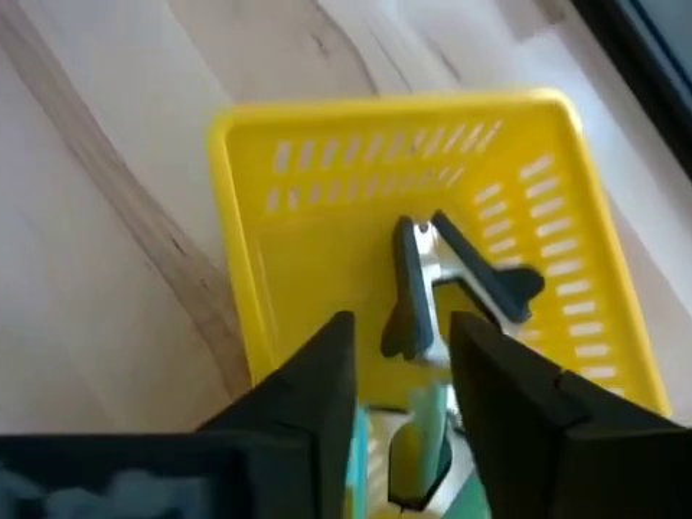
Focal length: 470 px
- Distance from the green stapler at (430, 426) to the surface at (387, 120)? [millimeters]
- 95 mm
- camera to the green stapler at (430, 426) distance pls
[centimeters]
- 14.8 cm
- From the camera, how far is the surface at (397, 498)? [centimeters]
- 14.7 cm
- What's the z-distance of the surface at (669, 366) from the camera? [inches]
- 8.2 in
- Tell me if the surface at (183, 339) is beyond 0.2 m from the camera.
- no
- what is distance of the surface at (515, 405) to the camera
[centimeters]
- 7.1 cm
